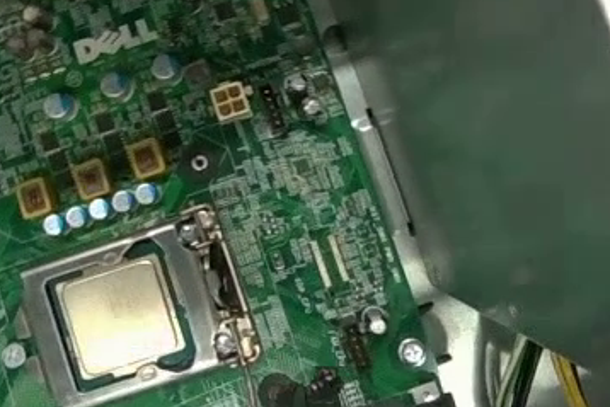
Operator: Find the depth of the small square silver-topped cpu at (118, 312). (Unit: cm)
Robot: Around 20.3 cm
Operator: Estimate the small square silver-topped cpu at (118, 312)'s real width, not how big it looks in the image. (Unit: cm)
Robot: Around 3.3 cm
Operator: Where along the depth axis is the green motherboard at (99, 201), counting from the camera? (Unit: cm)
Robot: Around 20.5 cm
